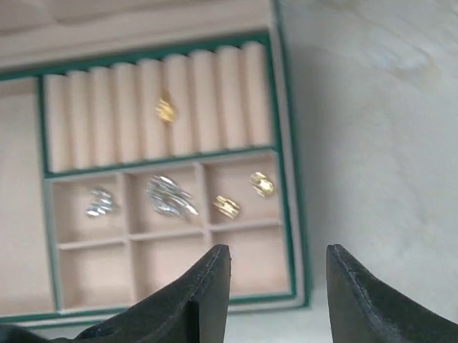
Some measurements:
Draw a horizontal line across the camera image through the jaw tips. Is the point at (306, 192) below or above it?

The point at (306, 192) appears above the jaw tips in the camera image.

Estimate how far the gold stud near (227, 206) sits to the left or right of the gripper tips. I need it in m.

Roughly 0.032 meters to the left.

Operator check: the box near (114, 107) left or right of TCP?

I'd say left.

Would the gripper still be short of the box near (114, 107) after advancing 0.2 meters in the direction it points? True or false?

false

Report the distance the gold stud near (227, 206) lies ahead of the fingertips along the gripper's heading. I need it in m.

Around 0.081 meters forward.

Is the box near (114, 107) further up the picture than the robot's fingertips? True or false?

True.

